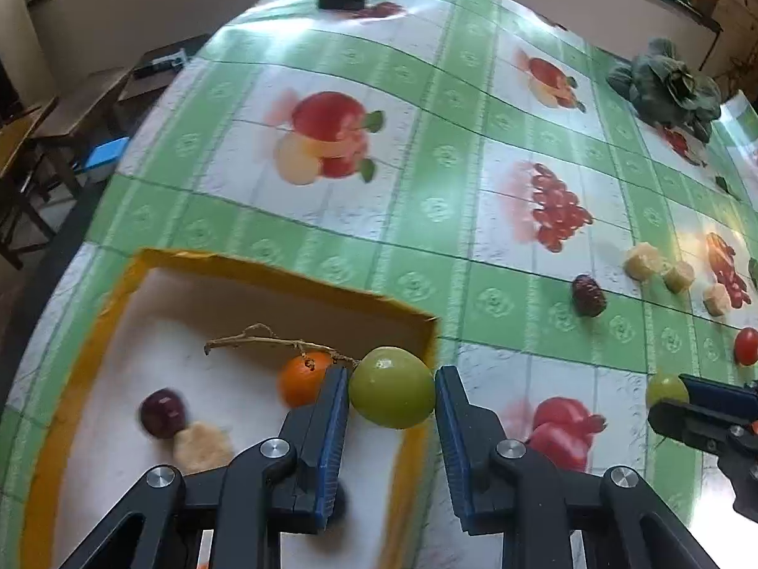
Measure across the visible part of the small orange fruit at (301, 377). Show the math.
Actual size ≈ 3.0 cm
Edges: (288, 406), (313, 351)
Size in the image = sqrt((313 - 288)^2 + (406 - 351)^2) = 60 px
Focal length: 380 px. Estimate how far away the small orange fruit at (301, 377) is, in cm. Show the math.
Distance from the camera = focal length * actual size / size in the image = 380 * 3.0 / 60 = 19.0 cm
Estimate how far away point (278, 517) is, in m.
0.066
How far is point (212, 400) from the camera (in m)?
0.193
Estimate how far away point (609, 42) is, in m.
0.948
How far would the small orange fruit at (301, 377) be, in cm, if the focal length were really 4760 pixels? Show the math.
Distance from the camera = focal length * actual size / size in the image = 4760 * 3.0 / 60 = 238.0 cm
